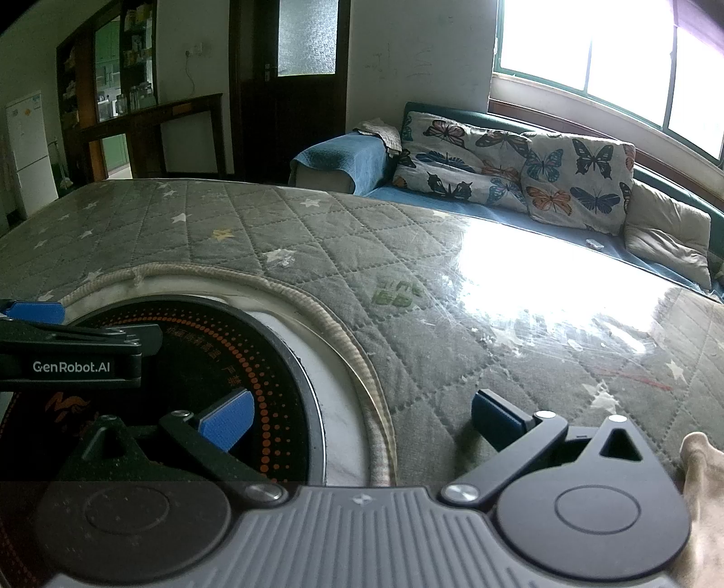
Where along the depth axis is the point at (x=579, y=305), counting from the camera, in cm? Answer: 22.5 cm
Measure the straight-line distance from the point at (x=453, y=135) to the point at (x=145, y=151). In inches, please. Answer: 68.6 in
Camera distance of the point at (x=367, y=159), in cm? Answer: 114.7 cm
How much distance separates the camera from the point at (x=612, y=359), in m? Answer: 0.180 m
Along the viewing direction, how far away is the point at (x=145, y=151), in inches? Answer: 61.1 in
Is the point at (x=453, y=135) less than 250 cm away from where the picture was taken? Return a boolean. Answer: true
